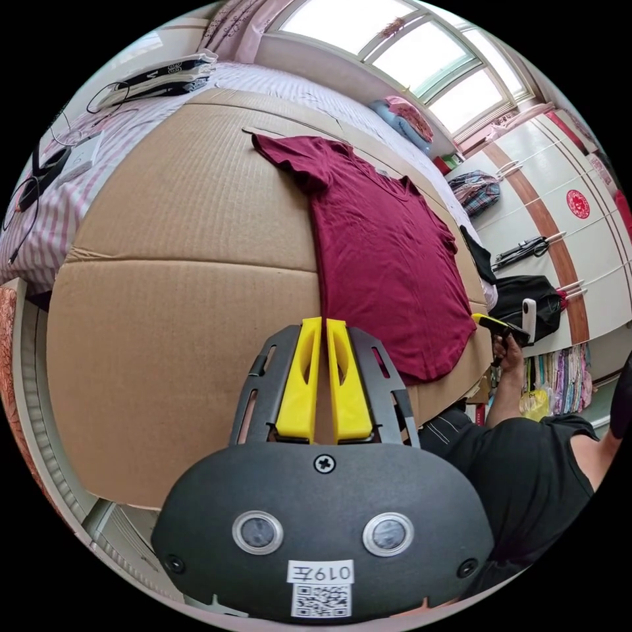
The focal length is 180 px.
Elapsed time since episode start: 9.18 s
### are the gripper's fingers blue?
No, the fingers are yellow.

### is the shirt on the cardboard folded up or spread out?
It's spread out on the cardboard.

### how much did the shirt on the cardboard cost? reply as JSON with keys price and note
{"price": null, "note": "can't tell the price from the photo"}

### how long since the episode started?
It's been 9.18 s since the episode started.

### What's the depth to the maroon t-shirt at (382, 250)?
~343 mm

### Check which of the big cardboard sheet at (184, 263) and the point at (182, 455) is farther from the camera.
the big cardboard sheet at (184, 263)

